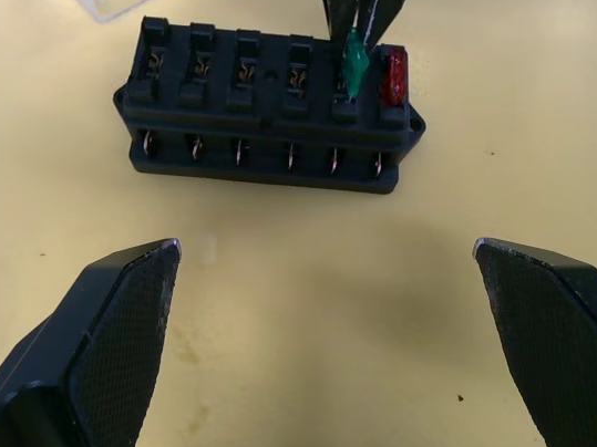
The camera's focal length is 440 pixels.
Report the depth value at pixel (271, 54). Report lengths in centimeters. About 13.4 cm.
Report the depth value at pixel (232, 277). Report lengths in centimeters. About 13.2 cm.
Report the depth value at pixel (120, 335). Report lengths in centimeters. About 6.9 cm.
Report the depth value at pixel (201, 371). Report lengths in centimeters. About 12.1 cm.
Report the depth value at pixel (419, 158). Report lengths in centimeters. About 15.2 cm.
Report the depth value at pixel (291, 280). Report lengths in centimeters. About 13.2 cm.
